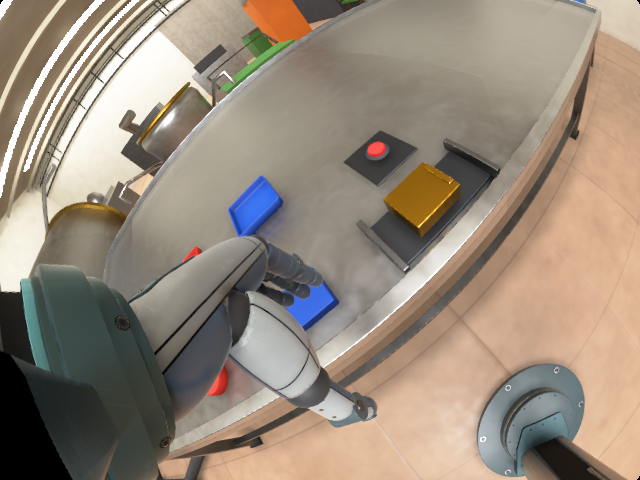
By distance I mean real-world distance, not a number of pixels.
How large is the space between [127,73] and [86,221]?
771.0 cm

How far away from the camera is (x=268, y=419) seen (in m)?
1.128

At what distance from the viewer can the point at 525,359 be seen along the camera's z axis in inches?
26.63

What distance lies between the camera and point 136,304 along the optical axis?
5.5 cm

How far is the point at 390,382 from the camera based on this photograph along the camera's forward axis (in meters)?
0.951

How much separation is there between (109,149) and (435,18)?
33.440 feet

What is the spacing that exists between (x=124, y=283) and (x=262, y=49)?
5.367 metres

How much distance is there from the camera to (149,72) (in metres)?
5.281

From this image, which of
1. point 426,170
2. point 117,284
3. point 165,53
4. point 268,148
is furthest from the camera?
point 165,53

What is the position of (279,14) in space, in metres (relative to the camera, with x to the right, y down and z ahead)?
(-0.647, -3.602, 2.586)

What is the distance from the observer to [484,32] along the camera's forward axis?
41.6cm

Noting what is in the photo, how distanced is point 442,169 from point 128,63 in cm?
982.1

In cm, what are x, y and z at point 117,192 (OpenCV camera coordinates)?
(-279.3, -65.5, 243.2)

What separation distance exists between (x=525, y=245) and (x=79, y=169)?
11566 millimetres

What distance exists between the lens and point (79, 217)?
4.876ft

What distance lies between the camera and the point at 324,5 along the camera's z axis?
15.072 feet

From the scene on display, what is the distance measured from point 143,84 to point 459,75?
9.554 m

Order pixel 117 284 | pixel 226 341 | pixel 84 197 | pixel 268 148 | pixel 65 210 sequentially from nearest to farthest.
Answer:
pixel 226 341 → pixel 268 148 → pixel 117 284 → pixel 65 210 → pixel 84 197

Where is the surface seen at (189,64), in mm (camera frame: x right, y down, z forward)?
(-4545, -6112, 5893)

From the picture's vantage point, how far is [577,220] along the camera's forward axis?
0.731m

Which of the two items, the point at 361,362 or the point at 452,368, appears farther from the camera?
the point at 361,362

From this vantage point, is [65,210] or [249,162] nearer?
[249,162]

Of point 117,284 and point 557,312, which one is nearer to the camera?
point 557,312
